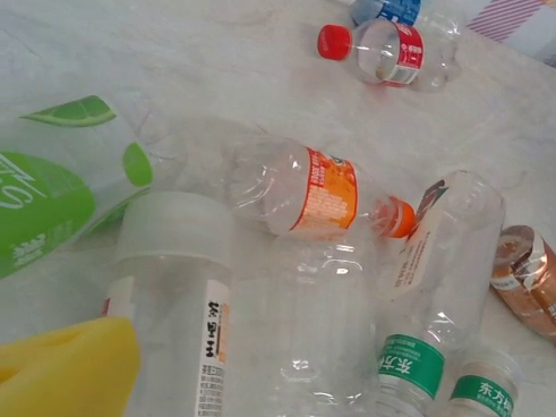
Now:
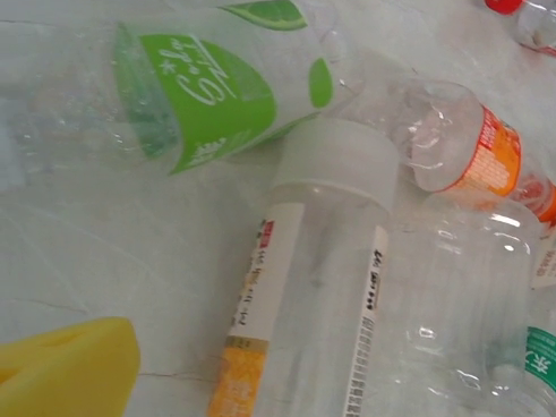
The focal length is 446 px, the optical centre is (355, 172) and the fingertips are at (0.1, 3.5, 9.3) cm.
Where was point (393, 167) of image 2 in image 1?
[225, 222]
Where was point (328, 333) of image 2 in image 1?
[170, 388]
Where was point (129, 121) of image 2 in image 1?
out of view
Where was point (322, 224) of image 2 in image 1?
[154, 291]
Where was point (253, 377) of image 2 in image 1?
out of view
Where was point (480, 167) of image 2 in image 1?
[316, 203]
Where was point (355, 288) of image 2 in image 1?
[191, 341]
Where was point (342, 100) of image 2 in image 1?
[171, 171]
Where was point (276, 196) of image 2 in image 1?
[113, 274]
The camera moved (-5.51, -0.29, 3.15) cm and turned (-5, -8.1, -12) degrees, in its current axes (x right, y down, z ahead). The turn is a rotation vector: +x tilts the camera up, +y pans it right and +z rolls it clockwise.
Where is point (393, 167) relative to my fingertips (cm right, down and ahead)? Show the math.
Same point in image 1: (225, 222)
Lens distortion: small
With the camera's turn undone = (225, 222) rotated by (5, 8.1, 12) degrees = (288, 161)
Disparity in x = 288 − 393 = -105 px
Pixels from centre = 288 − 355 = -67 px
Depth = (focal length × move right − pixels from centre × move ahead) / disparity = (446 × (-5.51) − (-67) × 3.15) / (-105) = (-2457.46 − (-211.05)) / (-105) = -2246.41 / (-105) = 21.4 cm
Right of the camera = (x − centre x) × depth / focal length = (393 − 355) × 21.4 / 446 = 1.8 cm
Down from the camera = (y − centre y) × depth / focal length = (167 − 172) × 21.4 / 446 = -0.2 cm
From the fingertips = (right, down, depth) − fingertips = (1.8, -0.2, 21.4) − (0.1, 3.5, 9.3) = (1.7, -3.7, 12.1) cm
Between the fingers? no
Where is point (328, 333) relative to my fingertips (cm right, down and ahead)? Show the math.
Same point in image 1: (170, 388)
Lens distortion: small
With the camera's turn undone = (170, 388) rotated by (5, 8.1, 12) degrees = (212, 300)
Disparity in x = 212 − 328 = -116 px
Pixels from centre = 212 − 355 = -143 px
Depth = (focal length × move right − pixels from centre × move ahead) / disparity = (446 × (-5.51) − (-143) × 3.15) / (-116) = (-2457.46 − (-450.45)) / (-116) = -2007.01 / (-116) = 17.3 cm
Right of the camera = (x − centre x) × depth / focal length = (328 − 355) × 17.3 / 446 = -1.0 cm
Down from the camera = (y − centre y) × depth / focal length = (333 − 172) × 17.3 / 446 = 6.2 cm
From the fingertips = (right, down, depth) − fingertips = (-1.0, 6.2, 17.3) − (0.1, 3.5, 9.3) = (-1.1, 2.7, 8.0) cm
Between the fingers? no
